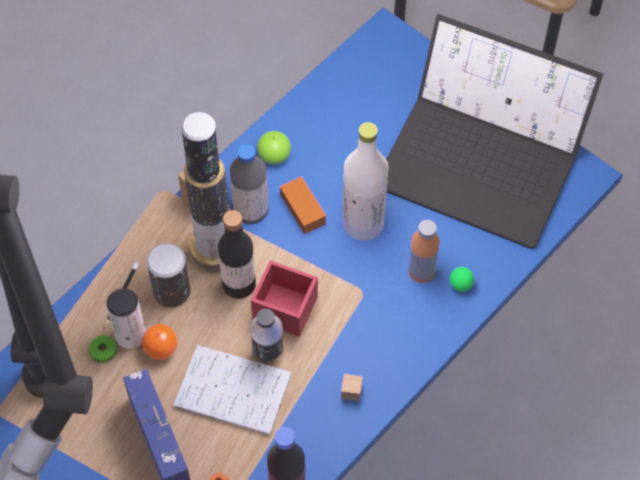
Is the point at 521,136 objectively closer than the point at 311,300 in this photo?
No

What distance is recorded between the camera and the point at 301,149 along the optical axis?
106.87 inches

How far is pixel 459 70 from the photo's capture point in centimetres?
267.6

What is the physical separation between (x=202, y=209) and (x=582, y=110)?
2.375 ft

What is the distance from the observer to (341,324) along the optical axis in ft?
8.318

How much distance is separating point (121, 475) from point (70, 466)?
0.087 meters

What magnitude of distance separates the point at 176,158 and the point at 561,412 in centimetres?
110.2

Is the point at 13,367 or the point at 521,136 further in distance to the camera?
the point at 521,136

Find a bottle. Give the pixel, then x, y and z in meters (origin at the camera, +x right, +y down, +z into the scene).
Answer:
(286, 457), at (-0.051, 0.333, 2.221)

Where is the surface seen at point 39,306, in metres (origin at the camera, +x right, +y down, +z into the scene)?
(-0.398, 0.094, 2.060)

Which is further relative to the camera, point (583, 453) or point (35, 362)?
point (583, 453)

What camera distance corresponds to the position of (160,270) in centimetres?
244.9

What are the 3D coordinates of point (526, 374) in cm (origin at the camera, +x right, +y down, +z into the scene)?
(46.1, 30.1, 324.2)

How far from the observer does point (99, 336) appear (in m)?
2.506

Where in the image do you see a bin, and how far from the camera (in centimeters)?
(286, 296), 255.9 centimeters

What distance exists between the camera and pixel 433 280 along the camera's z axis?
8.460ft

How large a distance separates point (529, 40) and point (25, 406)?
1.798 metres

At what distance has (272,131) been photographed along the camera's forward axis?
105.26 inches

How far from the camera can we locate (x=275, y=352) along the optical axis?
2.464 m
